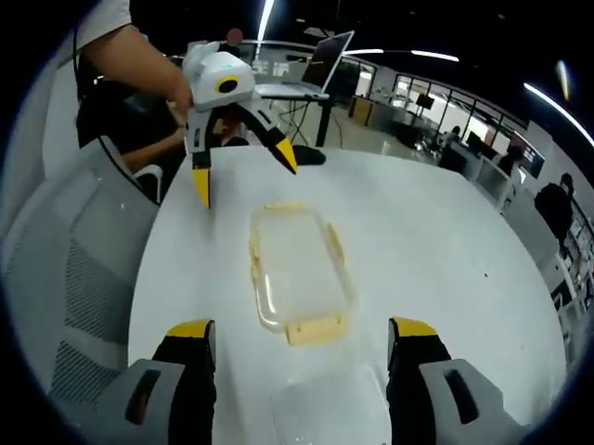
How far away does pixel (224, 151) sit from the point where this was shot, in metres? About 0.444 m.
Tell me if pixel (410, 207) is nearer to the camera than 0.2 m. No.
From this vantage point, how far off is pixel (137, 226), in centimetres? About 22.3 cm.
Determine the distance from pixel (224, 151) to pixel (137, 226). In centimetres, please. About 29.7 cm.
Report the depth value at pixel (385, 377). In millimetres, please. About 143 mm.
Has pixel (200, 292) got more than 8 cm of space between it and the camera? Yes.
